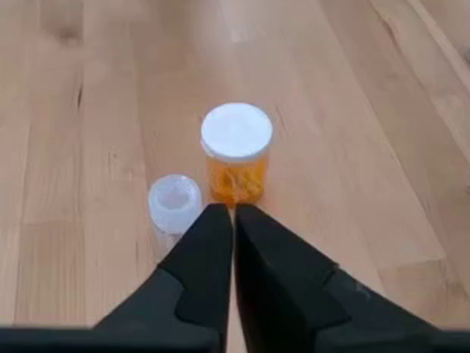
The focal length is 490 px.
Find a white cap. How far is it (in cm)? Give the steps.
Position in the image: (237, 127)
Edges: (202, 132), (272, 132)
Size in pixels = 272 − 202 = 70 px
True size ≈ 4.4 cm
Distance = focal length × true size / size in pixels = 490 × 4.4 / 70 = 30.8 cm
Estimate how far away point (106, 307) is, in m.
0.316
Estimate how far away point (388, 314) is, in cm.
6.2
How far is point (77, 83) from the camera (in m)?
0.450
